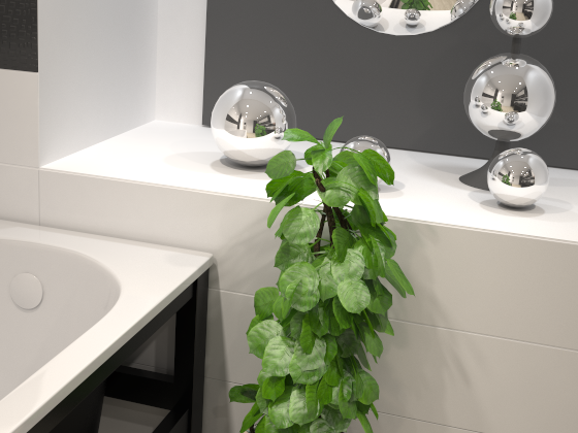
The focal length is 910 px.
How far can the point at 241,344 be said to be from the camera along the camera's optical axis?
103 inches

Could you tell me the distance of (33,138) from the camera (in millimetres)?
2617

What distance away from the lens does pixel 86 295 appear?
96.9 inches

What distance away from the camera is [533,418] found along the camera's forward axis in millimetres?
2434

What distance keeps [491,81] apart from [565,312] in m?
0.70

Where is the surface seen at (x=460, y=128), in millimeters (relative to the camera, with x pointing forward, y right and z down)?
(3103, 576, -297)

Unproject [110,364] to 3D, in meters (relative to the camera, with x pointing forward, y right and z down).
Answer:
(2.00, -0.39, 0.33)

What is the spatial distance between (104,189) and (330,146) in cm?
71

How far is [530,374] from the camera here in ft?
7.89

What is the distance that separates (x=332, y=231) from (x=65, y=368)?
0.75 m

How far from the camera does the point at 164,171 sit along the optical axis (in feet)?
8.81

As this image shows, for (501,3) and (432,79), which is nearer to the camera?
(501,3)

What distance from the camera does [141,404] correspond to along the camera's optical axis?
2755 mm

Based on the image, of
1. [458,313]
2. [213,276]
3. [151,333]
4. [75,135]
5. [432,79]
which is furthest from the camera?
[432,79]

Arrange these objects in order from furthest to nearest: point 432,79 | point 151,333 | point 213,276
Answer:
1. point 432,79
2. point 213,276
3. point 151,333

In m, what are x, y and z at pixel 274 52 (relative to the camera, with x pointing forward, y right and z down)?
(3.20, -0.05, -0.58)

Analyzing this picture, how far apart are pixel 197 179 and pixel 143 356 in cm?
55

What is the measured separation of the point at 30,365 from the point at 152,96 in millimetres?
1189

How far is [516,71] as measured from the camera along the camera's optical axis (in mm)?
2620

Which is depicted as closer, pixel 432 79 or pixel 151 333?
pixel 151 333

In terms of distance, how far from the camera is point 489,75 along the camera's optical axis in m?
2.64

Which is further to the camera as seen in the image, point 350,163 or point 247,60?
point 247,60

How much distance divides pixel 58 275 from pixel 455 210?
1.10 meters
